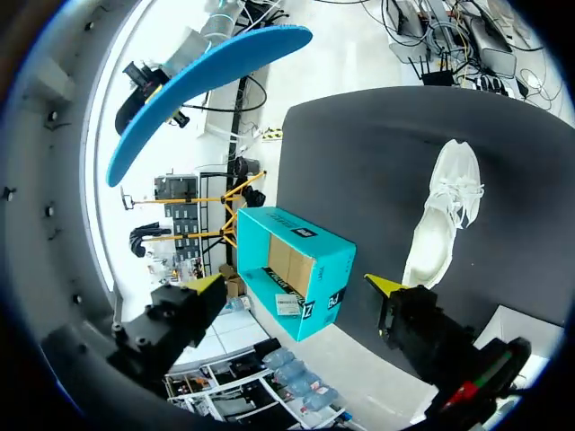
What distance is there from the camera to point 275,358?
6.363 feet

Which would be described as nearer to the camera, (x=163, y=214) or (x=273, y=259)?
(x=273, y=259)

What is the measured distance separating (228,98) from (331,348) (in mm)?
3811

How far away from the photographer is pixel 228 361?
77.43 inches

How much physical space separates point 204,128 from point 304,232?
227.8cm

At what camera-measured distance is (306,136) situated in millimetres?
590

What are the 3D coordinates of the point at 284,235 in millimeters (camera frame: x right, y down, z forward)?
(-18, 61, 470)

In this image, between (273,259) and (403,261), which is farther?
(273,259)

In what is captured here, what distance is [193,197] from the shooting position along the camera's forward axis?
238.0 centimetres

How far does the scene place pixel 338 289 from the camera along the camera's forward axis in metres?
0.466

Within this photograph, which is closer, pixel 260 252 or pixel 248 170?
pixel 260 252

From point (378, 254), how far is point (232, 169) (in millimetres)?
2972

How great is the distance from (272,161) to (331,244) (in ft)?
6.212

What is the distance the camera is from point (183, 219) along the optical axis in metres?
2.402

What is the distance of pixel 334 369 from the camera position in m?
1.513

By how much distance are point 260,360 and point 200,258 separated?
71.28 inches

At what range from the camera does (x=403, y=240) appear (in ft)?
1.183

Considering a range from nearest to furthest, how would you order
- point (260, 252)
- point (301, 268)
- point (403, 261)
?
point (403, 261)
point (301, 268)
point (260, 252)

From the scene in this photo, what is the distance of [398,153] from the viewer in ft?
1.168

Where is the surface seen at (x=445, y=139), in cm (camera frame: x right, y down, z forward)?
(30.6, -14.3, 26.4)

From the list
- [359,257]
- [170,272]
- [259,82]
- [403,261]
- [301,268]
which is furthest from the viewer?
[170,272]

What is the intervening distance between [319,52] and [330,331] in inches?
111.32

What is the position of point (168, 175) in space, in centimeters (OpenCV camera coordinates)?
(-171.7, -49.7, 220.4)
